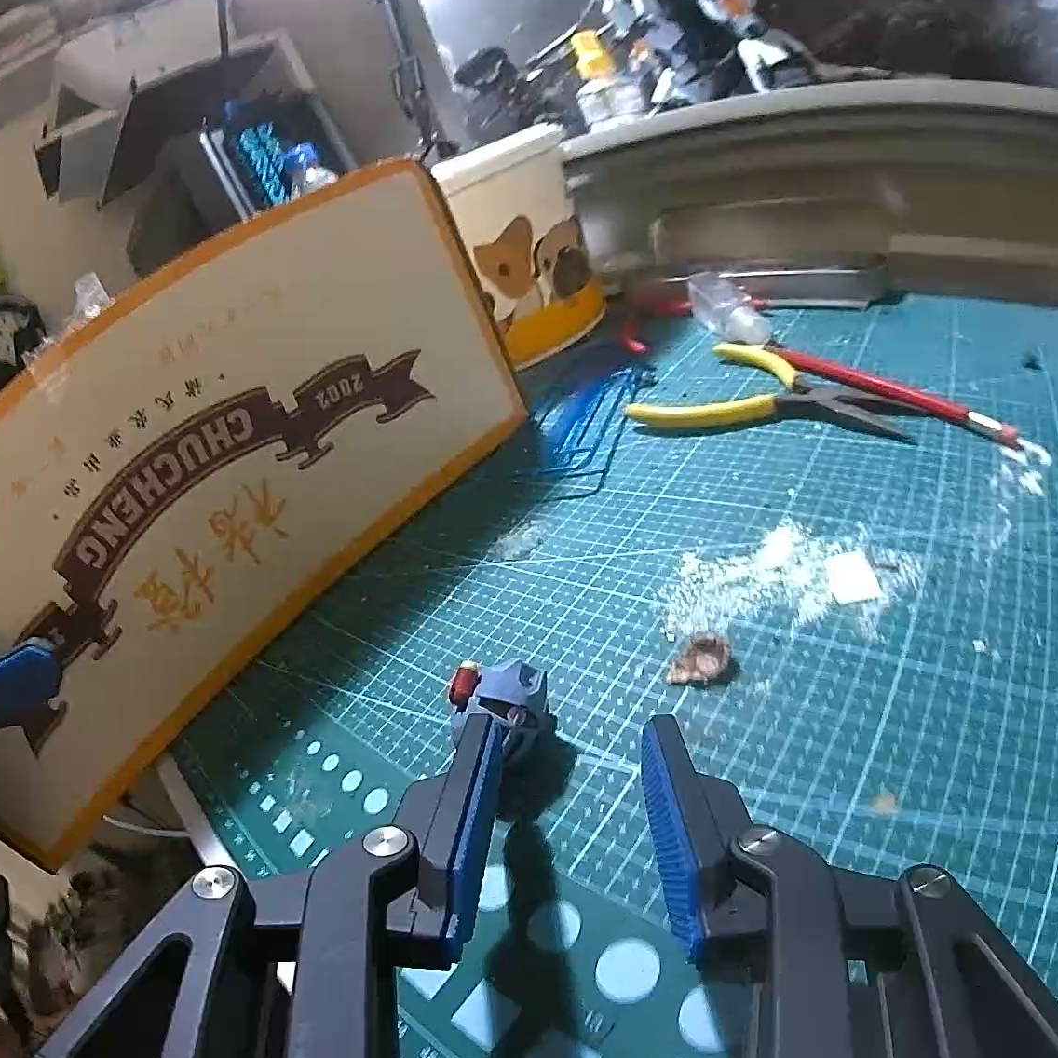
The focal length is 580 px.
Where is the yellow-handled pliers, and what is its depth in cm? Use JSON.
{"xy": [748, 409], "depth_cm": 21.9}
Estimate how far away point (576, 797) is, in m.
0.129
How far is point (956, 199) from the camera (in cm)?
26.7
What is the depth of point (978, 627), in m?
0.119
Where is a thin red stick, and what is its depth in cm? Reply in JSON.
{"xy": [897, 390], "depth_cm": 19.7}
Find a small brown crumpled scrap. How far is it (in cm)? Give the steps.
Location: (701, 660)
Edges: (672, 659), (735, 661)
Span in the image = √((735 − 672)² + (661 − 659)²) = 63 px
Real span ≈ 1.6 cm
Distance = focal length × real span / span in the image = 580 × 1.6 / 63 = 14.7 cm
